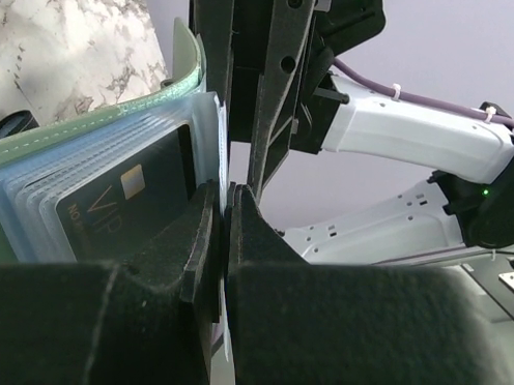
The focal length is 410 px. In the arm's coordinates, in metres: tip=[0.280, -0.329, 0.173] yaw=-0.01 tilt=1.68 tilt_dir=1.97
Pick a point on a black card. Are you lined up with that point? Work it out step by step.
Black card: pixel (118, 211)
Going straight down, the gripper lands at: (161, 209)
Offset right in the image ≈ -0.010 m
Offset up in the image ≈ -0.010 m
Image right, in the arm's axes = (cos(yaw), sin(yaw)) = (cos(-0.01), sin(-0.01)) = (1.000, -0.010)
Image up, in the arm's axes = (-sin(yaw), cos(yaw)) = (0.010, 1.000)
Move = offset right * image right + offset up * image up = -0.010 * (1.000, -0.010) + (-0.010) * (0.010, 1.000) = (-0.010, -0.010) m
Goal = tip + move = (0.280, -0.329) + (-0.010, -0.010) = (0.270, -0.339) m
Length of the move = sqrt((-0.010)^2 + (-0.010)^2) = 0.014 m
Lined up (within 0.02 m)? 0.014 < 0.02, so yes
